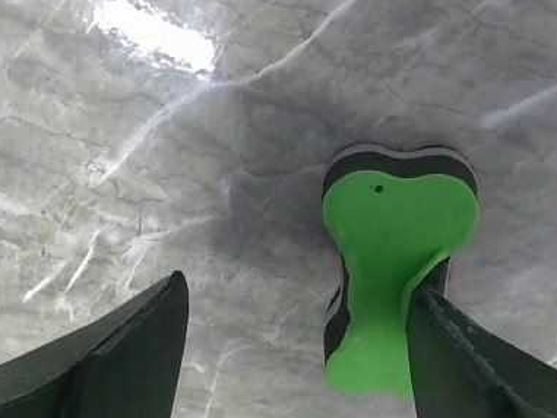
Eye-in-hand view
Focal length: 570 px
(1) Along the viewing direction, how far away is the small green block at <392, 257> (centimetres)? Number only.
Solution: 13.7
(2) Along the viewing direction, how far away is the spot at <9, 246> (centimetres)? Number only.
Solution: 17.9
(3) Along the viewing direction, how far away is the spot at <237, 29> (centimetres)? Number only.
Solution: 13.7
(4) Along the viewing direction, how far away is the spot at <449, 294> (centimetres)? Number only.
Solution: 16.7
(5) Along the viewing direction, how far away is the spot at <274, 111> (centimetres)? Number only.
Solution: 14.6
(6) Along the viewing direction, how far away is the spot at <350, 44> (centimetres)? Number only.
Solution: 13.4
